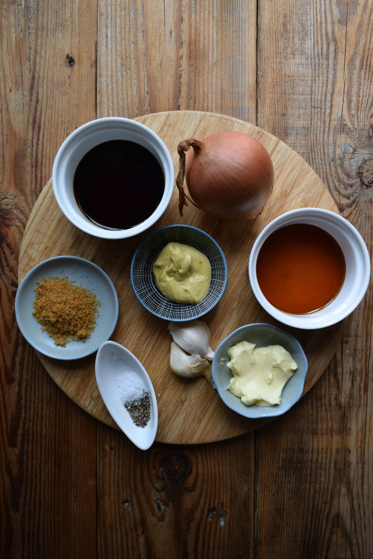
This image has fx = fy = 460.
estimated depth of the oval white dish: 15 inches
the small grid pattern bowl located at (149, 281) distance from viewpoint: 15 inches
depth of pixel (96, 34): 16 inches
the blue ceramic plate located at (81, 278) distance to camera: 15 inches
camera-to-white ceramic bowl located at (84, 146) distance: 14 inches
the bowl of soy sauce located at (113, 177) camera range: 15 inches
the brown onion camera depth: 13 inches
